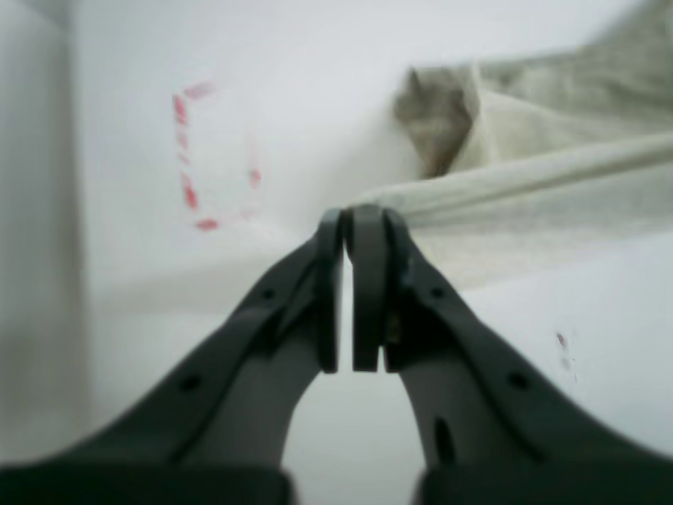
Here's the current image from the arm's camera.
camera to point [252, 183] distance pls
15.2 in
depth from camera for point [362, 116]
13.5 in
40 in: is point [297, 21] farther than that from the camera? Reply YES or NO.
NO
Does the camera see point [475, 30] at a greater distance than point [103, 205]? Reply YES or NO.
NO
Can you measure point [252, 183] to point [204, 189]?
2.4 in
